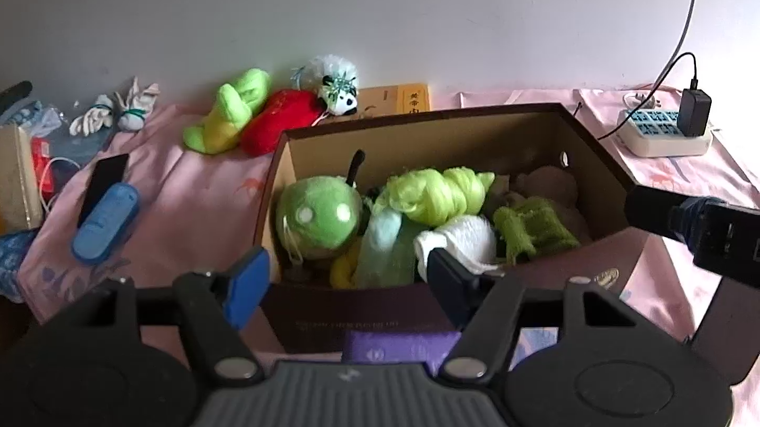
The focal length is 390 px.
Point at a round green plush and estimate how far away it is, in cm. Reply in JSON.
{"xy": [319, 217], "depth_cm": 32.2}
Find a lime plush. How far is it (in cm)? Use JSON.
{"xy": [230, 115], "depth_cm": 58.9}
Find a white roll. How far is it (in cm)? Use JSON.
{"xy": [466, 238], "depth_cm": 29.9}
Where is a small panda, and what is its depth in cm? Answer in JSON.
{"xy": [340, 84], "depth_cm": 64.7}
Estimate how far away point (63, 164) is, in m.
0.62
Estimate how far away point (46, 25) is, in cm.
69.9
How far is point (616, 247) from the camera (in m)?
0.24
